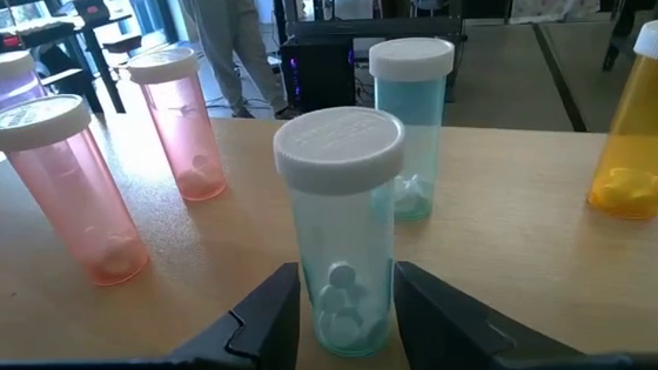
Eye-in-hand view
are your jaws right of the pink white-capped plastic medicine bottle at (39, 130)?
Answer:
yes
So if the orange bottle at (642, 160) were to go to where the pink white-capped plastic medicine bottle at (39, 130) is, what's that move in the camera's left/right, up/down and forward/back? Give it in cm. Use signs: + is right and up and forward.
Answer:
(-18.4, 0.4, -2.9)
